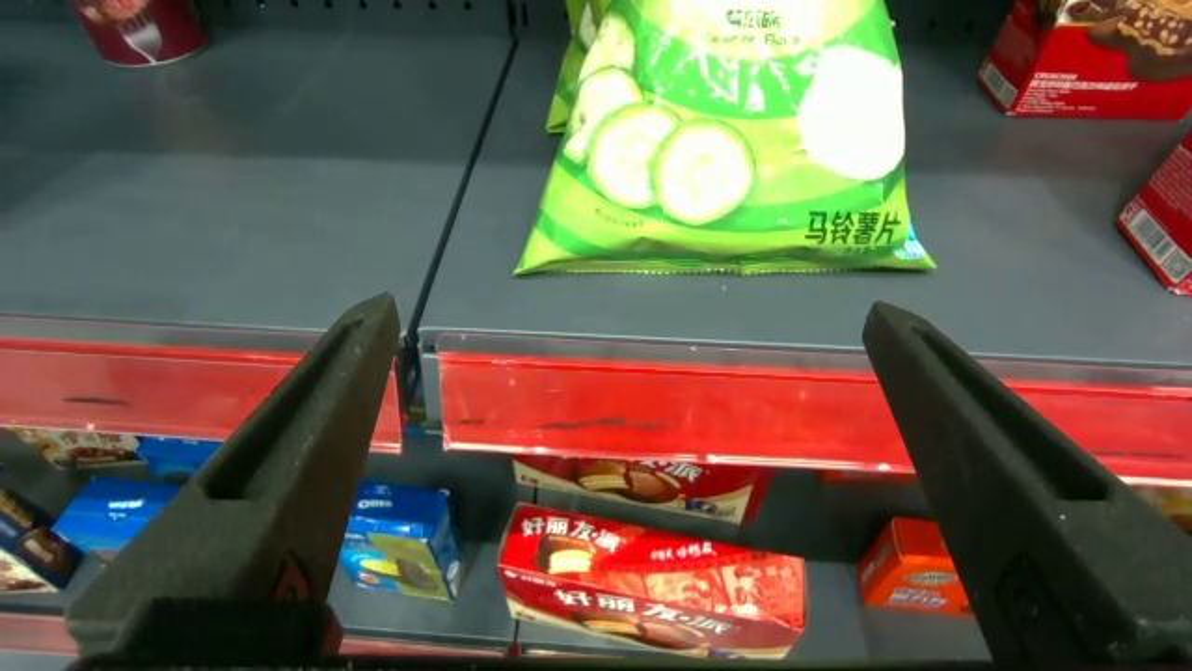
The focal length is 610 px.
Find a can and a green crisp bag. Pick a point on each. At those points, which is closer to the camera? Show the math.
Can: at (146, 30), depth ~ 35.9 cm
Green crisp bag: at (731, 170), depth ~ 21.7 cm
Compare the depths: 21.7 < 35.9
Answer: green crisp bag
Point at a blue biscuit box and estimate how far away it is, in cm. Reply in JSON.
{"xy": [399, 556], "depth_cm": 48.3}
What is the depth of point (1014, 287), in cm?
24.6
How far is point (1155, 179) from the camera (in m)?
0.25
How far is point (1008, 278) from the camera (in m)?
0.25
